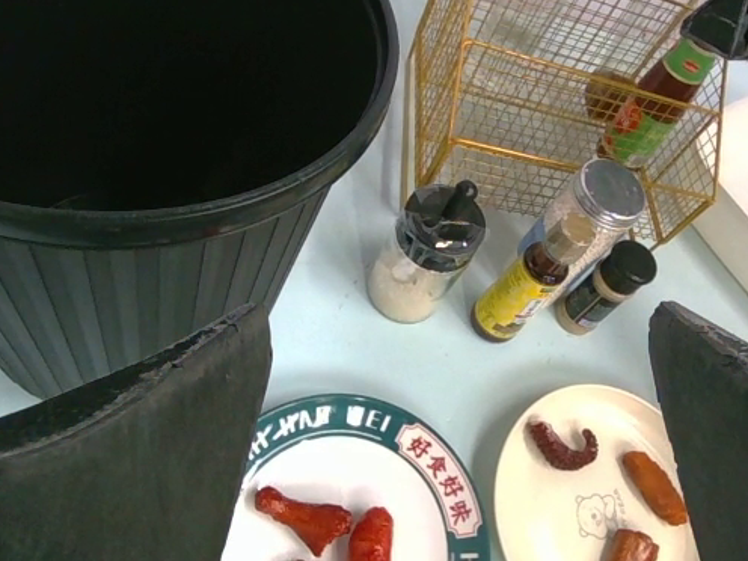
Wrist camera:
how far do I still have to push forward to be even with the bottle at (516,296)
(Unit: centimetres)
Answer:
20.4 centimeters.
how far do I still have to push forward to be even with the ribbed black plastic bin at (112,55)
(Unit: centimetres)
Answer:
25.7 centimeters.
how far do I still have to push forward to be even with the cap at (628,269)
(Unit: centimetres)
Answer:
23.1 centimeters.
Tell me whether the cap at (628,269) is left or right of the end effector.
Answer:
Right.
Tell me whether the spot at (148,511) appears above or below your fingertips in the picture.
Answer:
Below.
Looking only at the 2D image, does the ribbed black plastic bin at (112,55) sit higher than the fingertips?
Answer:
Yes.
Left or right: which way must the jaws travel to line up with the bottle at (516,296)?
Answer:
Right.
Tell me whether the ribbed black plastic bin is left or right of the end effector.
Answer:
Left.
